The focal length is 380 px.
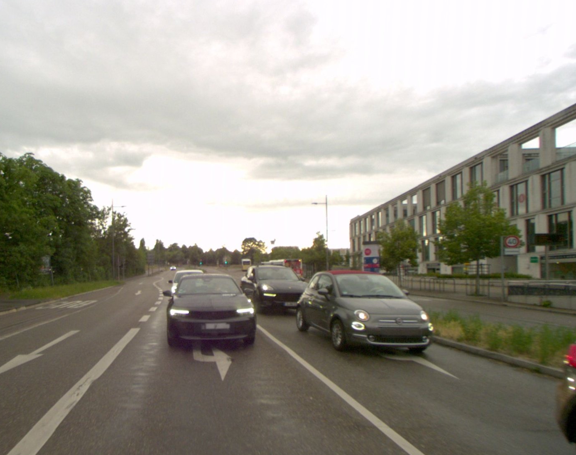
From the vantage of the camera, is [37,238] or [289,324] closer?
[289,324]

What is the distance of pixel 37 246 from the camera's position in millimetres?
26064

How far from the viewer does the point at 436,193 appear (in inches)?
2534

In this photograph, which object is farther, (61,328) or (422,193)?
(422,193)

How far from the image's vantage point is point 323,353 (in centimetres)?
755

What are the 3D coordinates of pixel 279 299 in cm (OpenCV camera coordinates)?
(-40, 238, 1248)

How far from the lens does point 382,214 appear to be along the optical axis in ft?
284

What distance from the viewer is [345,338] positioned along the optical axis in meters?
6.93

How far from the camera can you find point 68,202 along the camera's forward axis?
119ft

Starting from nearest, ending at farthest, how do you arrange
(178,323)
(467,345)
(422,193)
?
1. (178,323)
2. (467,345)
3. (422,193)

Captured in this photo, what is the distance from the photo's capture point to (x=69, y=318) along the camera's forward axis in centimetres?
1260

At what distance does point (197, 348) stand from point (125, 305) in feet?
36.3

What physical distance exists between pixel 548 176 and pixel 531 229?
5.22 m

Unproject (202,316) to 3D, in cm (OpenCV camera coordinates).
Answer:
(-157, 160, 656)

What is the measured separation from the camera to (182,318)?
684cm

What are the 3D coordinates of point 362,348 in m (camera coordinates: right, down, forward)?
(1.16, 2.05, 6.68)

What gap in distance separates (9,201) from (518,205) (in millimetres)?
49670

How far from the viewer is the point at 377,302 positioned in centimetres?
759

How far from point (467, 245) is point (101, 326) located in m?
21.9

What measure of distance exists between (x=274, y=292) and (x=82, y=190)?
3482 centimetres

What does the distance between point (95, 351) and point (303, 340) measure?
15.4 ft

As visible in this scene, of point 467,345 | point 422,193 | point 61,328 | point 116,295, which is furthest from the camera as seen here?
point 422,193

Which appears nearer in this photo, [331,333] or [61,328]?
[331,333]
